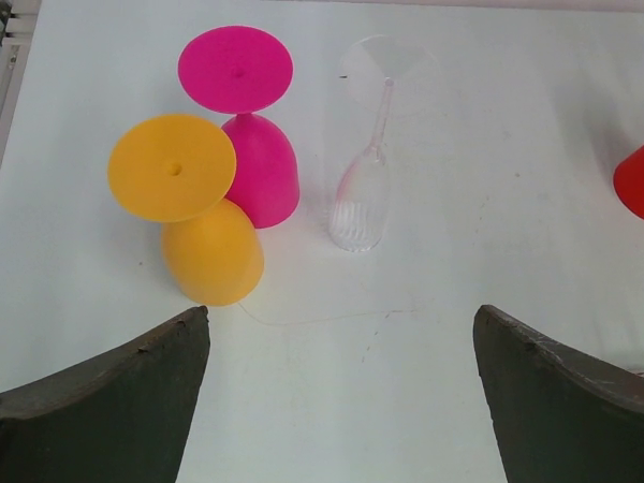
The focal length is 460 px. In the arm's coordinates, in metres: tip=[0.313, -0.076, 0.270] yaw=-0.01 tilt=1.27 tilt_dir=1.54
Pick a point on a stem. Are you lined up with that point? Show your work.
Stem: pixel (390, 83)
Where the gripper would land if lowered straight down: (319, 402)
Error right in the picture: about 0.032 m
Error up in the picture: about 0.158 m
Picture right, in the arm's axes = (cos(yaw), sin(yaw)) = (cos(-0.01), sin(-0.01)) = (1.000, -0.010)
Picture up, in the arm's axes = (-sin(yaw), cos(yaw)) = (0.010, 1.000)
Move = error right * picture right + error up * picture up = 0.032 * (1.000, -0.010) + 0.158 * (0.010, 1.000) = (0.034, 0.158) m
Target = tip + move = (0.313, -0.076) + (0.034, 0.158) = (0.347, 0.082) m
Distance to move = sqrt(0.034^2 + 0.158^2) = 0.162 m
Lined up (within 0.02 m)? 0.162 >= 0.02, so no
